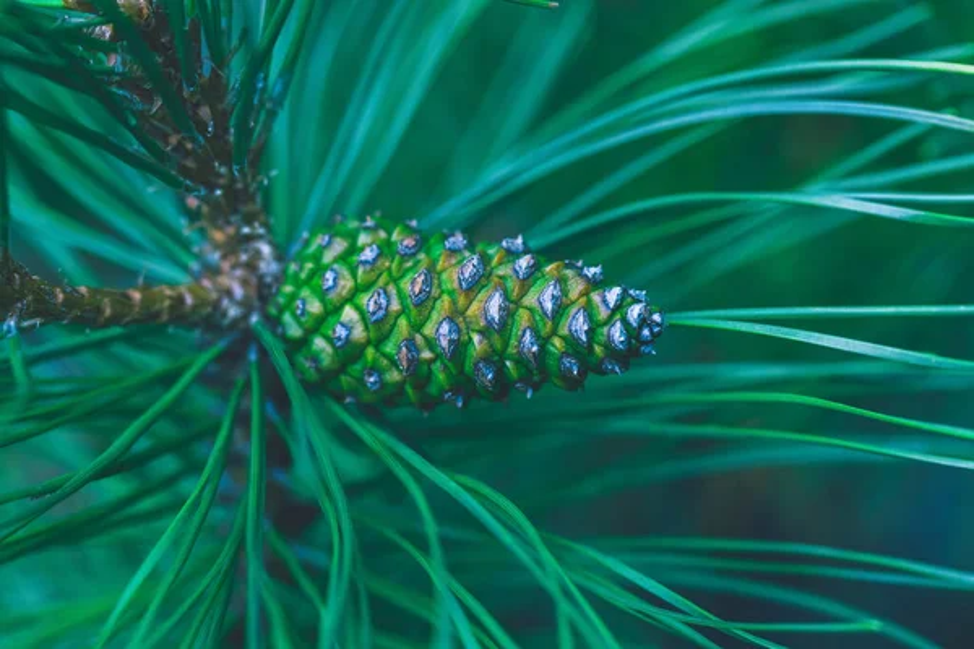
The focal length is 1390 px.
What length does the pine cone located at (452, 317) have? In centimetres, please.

5.3

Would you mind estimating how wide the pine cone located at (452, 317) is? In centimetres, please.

2.3

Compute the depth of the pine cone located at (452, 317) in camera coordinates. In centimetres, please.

18.8

